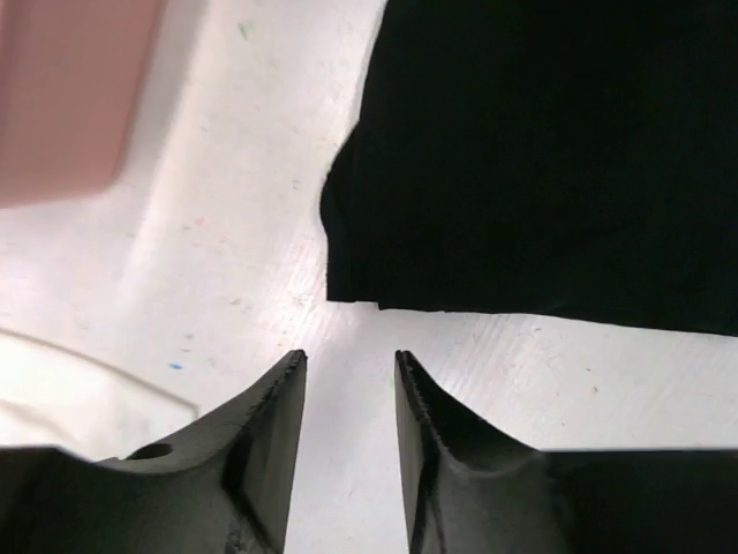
Of the surface at (352, 495) and the surface at (464, 283), the lower depth value goes to the surface at (464, 283).
Taking depth into account, the surface at (63, 178) and the surface at (352, 495) are 19.3 cm apart.
Of the surface at (69, 342) and the surface at (83, 112), the camera is farther from the surface at (69, 342).
